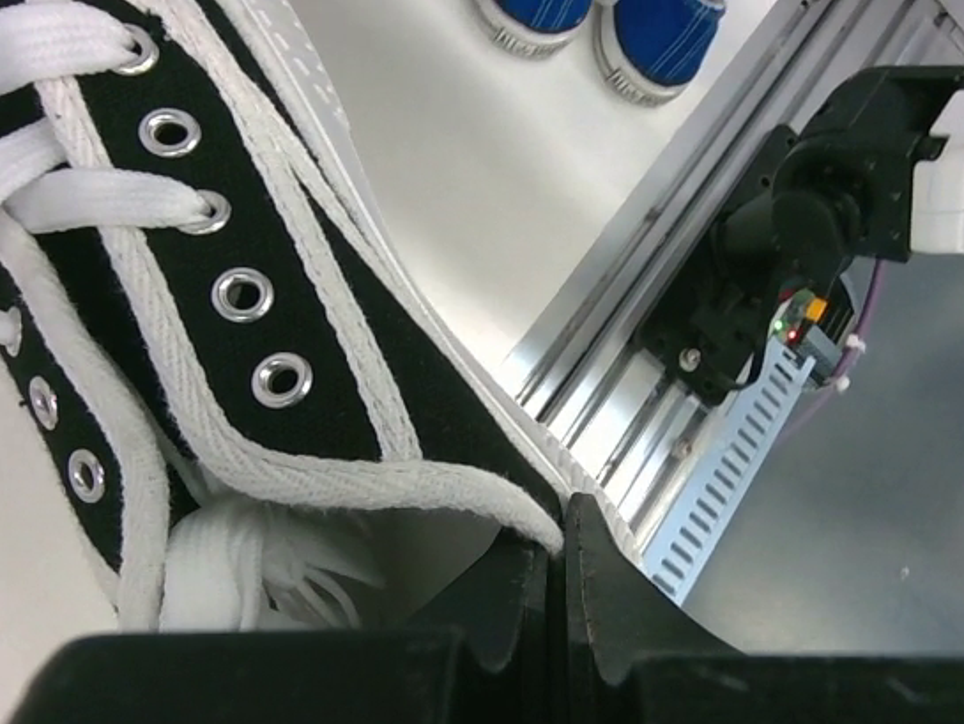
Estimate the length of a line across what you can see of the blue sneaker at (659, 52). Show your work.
Actual size: about 6.4 cm
Endpoints: (596, 52), (704, 52)
Size in the image = 704 - 596 = 108 px
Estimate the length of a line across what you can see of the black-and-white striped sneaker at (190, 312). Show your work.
Actual size: about 6.6 cm
Endpoints: (23, 396), (378, 220)
Size in the image = sqrt((378 - 23)^2 + (396 - 220)^2) = 396 px
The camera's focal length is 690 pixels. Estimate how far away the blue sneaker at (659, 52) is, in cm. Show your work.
Depth = focal length * actual size / size in the image = 690 * 6.4 / 108 = 40.9 cm
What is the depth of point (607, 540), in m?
0.113
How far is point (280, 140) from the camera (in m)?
0.116
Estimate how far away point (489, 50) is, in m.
0.389
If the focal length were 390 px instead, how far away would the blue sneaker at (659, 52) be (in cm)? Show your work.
Depth = focal length * actual size / size in the image = 390 * 6.4 / 108 = 23.1 cm
